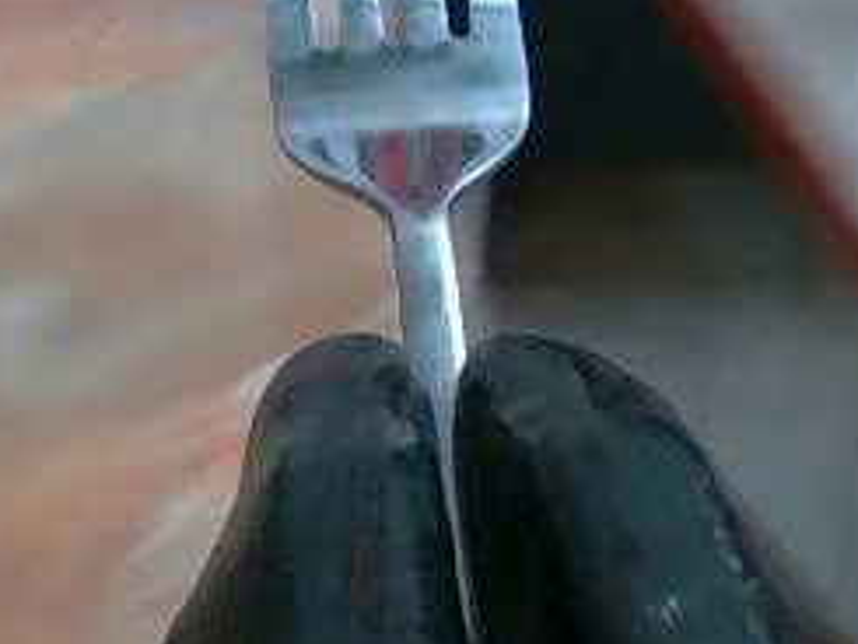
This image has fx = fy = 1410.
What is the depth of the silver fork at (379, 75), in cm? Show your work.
Physical size ≈ 2.3 cm
Edges: (270, 90), (524, 57)
Size in pixels = √((524 - 270)² + (90 - 57)²) = 256 px
Distance from the camera = focal length × physical size / size in pixels = 1410 × 2.3 / 256 = 12.7 cm
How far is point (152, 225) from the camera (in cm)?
33.1
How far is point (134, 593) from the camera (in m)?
0.24
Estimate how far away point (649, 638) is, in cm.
6.3
